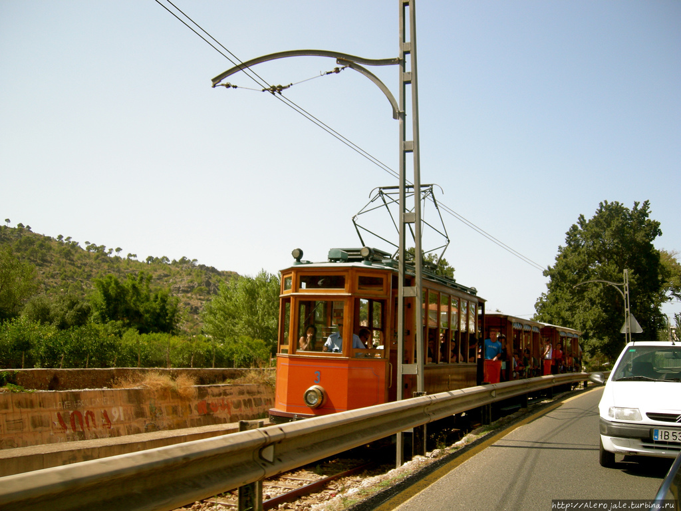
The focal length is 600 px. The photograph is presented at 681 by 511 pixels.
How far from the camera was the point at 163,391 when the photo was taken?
638 inches

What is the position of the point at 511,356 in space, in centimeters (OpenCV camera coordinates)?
(507, 300, 1762)

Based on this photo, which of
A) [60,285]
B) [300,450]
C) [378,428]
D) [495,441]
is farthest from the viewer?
[60,285]

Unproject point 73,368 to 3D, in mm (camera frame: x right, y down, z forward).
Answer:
(-7594, 3225, 16922)

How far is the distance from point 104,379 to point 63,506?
1596 cm

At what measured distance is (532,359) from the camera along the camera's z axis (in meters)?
21.5

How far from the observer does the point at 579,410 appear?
13133mm

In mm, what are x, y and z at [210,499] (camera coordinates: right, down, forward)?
(-1803, 3380, 8250)

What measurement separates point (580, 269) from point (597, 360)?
26.0ft

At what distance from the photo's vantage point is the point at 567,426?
400 inches

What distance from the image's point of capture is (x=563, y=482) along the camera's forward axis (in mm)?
5883

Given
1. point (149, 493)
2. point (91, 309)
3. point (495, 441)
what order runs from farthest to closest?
point (91, 309), point (495, 441), point (149, 493)

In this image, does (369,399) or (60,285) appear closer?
(369,399)

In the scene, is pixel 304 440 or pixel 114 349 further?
pixel 114 349

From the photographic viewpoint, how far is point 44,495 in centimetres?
255

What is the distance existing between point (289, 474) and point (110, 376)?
10052mm

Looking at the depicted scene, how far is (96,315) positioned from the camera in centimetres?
4303

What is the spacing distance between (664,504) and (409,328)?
27.1 ft

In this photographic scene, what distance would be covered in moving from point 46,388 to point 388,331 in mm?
10206

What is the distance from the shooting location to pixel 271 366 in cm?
2402

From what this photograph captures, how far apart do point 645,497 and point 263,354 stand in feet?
81.9

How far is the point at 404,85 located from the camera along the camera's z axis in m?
9.48

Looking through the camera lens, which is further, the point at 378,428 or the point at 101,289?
the point at 101,289
